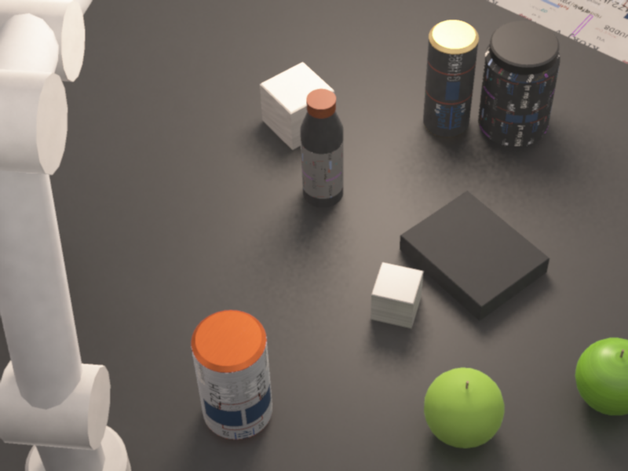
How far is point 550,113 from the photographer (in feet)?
4.454

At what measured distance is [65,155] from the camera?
136.9cm

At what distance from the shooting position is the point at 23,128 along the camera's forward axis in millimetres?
789

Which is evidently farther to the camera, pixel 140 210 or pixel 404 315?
pixel 140 210

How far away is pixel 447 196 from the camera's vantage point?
1317 millimetres

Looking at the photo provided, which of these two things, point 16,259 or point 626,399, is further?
point 626,399

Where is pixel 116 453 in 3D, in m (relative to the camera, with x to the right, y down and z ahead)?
(-0.177, 0.195, 1.084)

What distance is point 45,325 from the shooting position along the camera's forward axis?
0.914 metres

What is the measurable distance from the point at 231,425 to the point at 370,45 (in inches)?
22.32

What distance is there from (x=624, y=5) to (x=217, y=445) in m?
1.944

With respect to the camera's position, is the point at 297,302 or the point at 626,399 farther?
the point at 297,302

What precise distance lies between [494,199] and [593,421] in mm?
286

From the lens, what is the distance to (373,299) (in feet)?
3.897

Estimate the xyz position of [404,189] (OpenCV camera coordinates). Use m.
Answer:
(0.099, -0.050, 1.325)

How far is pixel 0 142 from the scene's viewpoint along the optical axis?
79.3 centimetres

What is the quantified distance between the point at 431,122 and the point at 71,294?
0.442 meters

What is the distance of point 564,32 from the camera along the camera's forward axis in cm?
269.3
